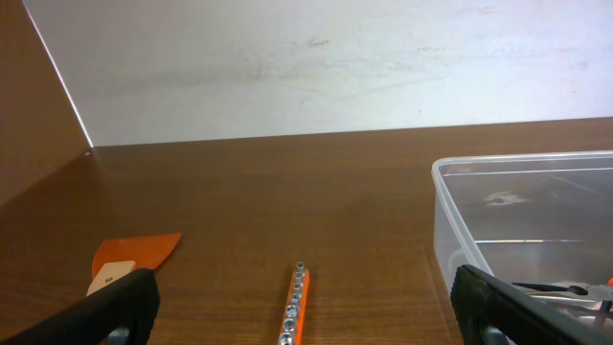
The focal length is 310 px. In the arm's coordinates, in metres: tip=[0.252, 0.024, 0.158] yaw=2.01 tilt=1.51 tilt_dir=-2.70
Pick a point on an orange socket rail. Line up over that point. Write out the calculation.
Orange socket rail: pixel (299, 292)
Going straight down, the gripper lands: below the image
Offset right in the image ≈ -0.020 m
Offset up in the image ≈ 0.123 m
Image right, in the arm's axes = (cos(yaw), sin(yaw)) = (cos(2.01), sin(2.01)) = (-0.425, 0.905)
Image up, in the arm's axes = (-sin(yaw), cos(yaw)) = (-0.905, -0.425)
Move = offset right × image right + offset up × image up = -0.020 × (-0.425, 0.905) + 0.123 × (-0.905, -0.425) = (-0.103, -0.070) m
New position = tip + move = (0.252, 0.024) + (-0.103, -0.070) = (0.149, -0.046) m
Distance to move = √((-0.103)² + (-0.070)²) = 0.125 m
Lined up already (within 0.02 m)? 0.125 ≥ 0.02, so no
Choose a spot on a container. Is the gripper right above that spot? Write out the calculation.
Container: pixel (524, 211)
Going straight down, the gripper lands: below the image
Offset right in the image ≈ 0.212 m
Offset up in the image ≈ 0.189 m
Image right, in the arm's axes = (cos(yaw), sin(yaw)) = (cos(2.01), sin(2.01)) = (-0.425, 0.905)
Image up, in the arm's axes = (-sin(yaw), cos(yaw)) = (-0.905, -0.425)
Move = offset right × image right + offset up × image up = 0.212 × (-0.425, 0.905) + 0.189 × (-0.905, -0.425) = (-0.261, 0.112) m
New position = tip + move = (0.252, 0.024) + (-0.261, 0.112) = (-0.009, 0.136) m
Distance to move = √((-0.261)² + 0.112²) = 0.284 m
Lined up (within 0.02 m)? 0.284 ≥ 0.02, so no
